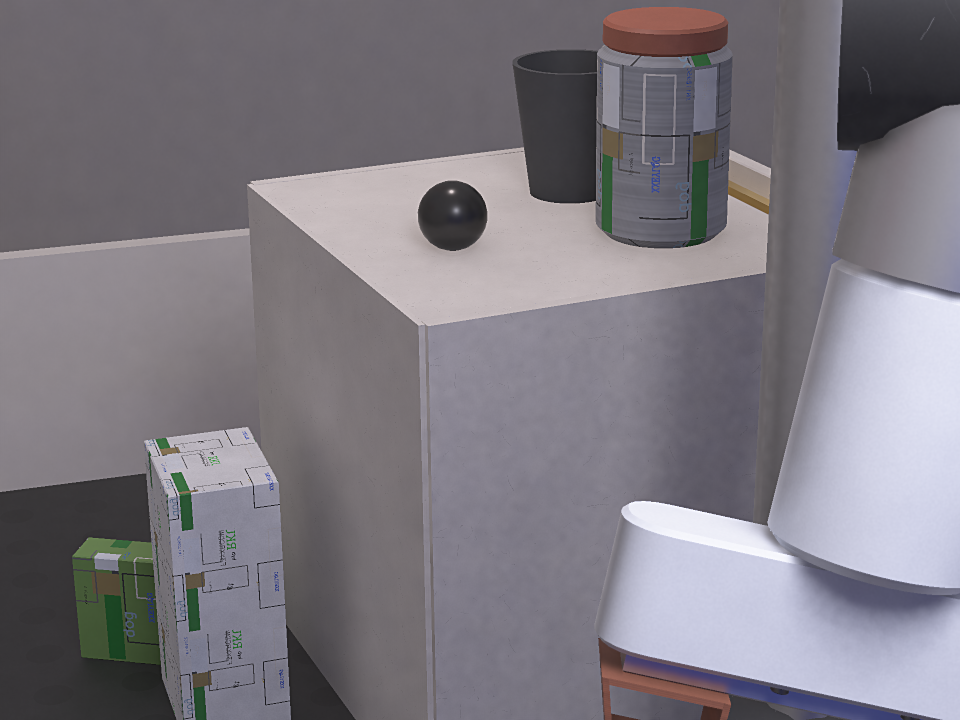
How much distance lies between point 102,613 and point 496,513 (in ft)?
1.130

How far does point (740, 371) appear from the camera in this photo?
1116 mm

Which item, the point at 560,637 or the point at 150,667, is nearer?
the point at 560,637

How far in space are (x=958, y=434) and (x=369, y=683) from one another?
2.505 ft

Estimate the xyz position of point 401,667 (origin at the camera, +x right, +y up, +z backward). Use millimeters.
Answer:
(-45, -175, -1141)

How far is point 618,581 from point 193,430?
1.339 meters

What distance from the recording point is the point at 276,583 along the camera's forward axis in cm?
119.3

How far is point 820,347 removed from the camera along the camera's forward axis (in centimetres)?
49.9

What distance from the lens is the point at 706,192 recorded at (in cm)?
113.4

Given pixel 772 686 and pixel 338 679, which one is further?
pixel 338 679

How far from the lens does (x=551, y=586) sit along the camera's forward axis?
3.645 feet

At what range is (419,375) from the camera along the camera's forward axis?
3.409 ft

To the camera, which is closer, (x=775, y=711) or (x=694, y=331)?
(x=775, y=711)

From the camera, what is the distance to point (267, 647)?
120.6cm

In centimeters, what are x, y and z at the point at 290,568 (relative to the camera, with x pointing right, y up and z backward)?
(-12.5, -13.7, -132.4)

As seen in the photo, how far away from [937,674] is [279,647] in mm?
748

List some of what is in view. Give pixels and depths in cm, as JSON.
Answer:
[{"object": "cup", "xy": [559, 123], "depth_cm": 120.7}, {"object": "box", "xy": [218, 576], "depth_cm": 118.0}]

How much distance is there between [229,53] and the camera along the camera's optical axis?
3.701 m
